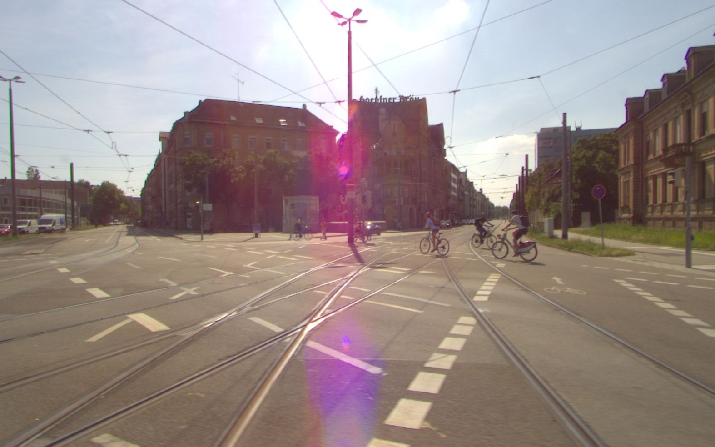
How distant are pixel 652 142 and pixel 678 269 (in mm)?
34674

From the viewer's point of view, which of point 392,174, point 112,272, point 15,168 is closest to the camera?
point 112,272

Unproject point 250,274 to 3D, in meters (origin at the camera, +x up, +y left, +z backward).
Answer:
(-1.41, 3.08, -12.69)

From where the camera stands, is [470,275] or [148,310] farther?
[470,275]

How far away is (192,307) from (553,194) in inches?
2739

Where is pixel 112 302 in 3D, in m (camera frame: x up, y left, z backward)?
(-1.46, 4.73, -8.43)

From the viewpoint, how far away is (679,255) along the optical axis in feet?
63.0

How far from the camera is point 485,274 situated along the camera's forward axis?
12.4m

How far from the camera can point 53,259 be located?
18231 mm

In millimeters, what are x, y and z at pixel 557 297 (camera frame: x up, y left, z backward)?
(-1397, -3909, -8909)

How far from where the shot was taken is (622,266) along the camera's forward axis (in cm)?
1590

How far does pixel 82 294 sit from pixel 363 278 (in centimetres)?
646

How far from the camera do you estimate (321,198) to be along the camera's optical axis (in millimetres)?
64930

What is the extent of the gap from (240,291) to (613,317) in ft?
22.8

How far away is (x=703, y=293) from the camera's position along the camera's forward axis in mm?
10167

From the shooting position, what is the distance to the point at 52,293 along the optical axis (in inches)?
370

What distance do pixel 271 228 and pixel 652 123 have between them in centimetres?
4218

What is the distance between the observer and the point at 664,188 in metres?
40.5

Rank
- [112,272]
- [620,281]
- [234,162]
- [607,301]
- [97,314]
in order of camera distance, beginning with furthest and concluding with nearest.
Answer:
[234,162]
[112,272]
[620,281]
[607,301]
[97,314]

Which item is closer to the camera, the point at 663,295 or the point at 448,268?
the point at 663,295

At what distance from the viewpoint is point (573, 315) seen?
7.23 metres

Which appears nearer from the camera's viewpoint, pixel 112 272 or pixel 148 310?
pixel 148 310

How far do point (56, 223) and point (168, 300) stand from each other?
207 feet
